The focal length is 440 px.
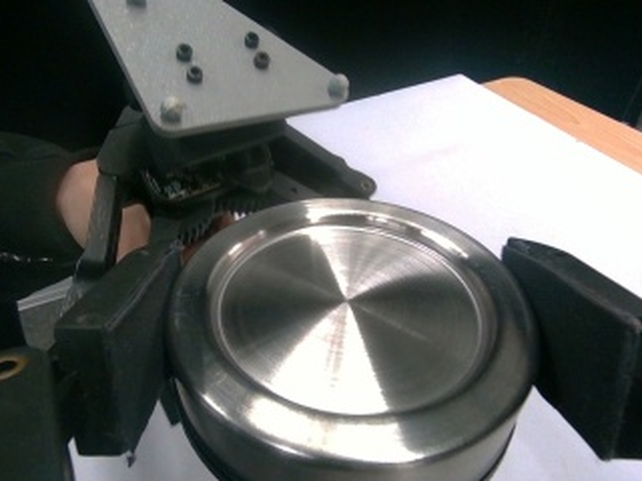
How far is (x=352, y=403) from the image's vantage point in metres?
0.067

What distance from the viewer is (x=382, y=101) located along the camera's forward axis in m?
0.553

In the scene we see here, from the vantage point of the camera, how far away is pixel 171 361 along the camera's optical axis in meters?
0.072

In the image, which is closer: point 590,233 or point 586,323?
point 586,323

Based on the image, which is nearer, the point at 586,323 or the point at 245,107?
the point at 586,323

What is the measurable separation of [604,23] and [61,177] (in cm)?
169.6

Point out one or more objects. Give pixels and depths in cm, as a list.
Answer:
- round brushed-metal lid [350,323]: 7.8 cm

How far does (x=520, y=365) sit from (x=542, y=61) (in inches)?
61.24

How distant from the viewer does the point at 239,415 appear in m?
0.064

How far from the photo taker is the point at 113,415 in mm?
64

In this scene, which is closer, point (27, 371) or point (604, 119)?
point (27, 371)

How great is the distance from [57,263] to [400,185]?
0.293 m

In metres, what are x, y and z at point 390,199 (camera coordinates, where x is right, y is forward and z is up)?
(0.063, 0.405, 0.038)

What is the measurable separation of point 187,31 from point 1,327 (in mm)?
477

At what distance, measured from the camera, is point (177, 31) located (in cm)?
12.0

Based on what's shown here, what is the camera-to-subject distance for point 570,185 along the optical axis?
0.405 meters

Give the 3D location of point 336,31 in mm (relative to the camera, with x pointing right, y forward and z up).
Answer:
(32, 961, 463)

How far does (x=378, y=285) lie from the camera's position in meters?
0.084
